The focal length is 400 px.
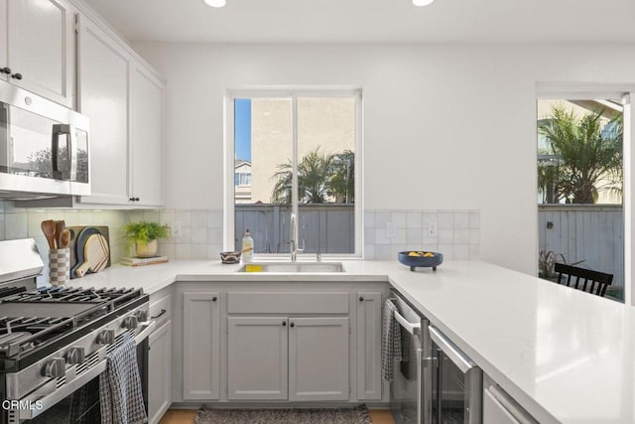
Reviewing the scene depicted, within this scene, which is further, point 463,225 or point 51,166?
point 463,225

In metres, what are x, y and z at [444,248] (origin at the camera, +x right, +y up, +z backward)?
(0.93, -0.27, -2.92)

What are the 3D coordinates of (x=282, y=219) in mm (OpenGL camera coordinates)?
(-275, -62, -3090)

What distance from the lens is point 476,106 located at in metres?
2.93

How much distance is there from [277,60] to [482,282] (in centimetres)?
207

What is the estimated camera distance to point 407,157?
2.92m

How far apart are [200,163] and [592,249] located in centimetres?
307

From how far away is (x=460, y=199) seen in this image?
292 cm

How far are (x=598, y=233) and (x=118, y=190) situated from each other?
3410 mm

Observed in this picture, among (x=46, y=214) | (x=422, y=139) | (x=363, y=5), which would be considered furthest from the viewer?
(x=422, y=139)

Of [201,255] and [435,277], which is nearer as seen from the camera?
[435,277]

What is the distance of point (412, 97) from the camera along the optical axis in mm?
2922

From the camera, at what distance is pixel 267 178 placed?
3.09 m

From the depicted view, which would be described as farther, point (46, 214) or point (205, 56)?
point (205, 56)

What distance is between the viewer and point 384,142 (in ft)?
9.57

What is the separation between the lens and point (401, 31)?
8.95 feet

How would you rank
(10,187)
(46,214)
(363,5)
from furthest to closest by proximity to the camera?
1. (363,5)
2. (46,214)
3. (10,187)

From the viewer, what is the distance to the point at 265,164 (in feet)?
10.1

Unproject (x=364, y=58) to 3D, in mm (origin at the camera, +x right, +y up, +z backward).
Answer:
(349, 1138, -2926)

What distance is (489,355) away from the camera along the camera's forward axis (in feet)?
3.34

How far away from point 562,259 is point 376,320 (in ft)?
5.69

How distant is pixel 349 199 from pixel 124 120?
5.38 feet

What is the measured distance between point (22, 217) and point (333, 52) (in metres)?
2.21
